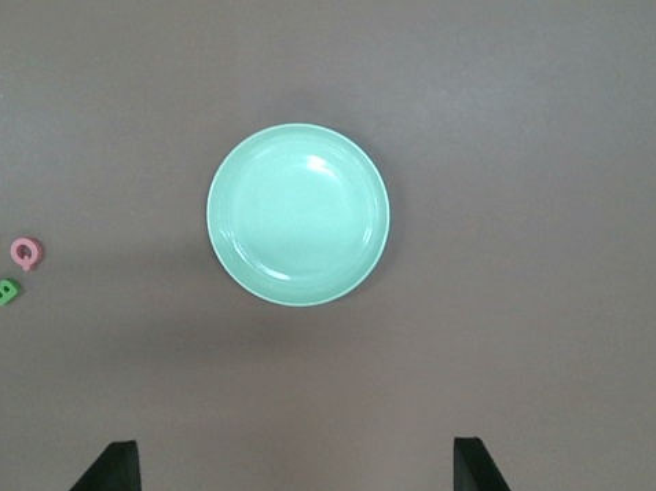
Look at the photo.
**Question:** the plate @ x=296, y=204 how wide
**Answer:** 198 millimeters

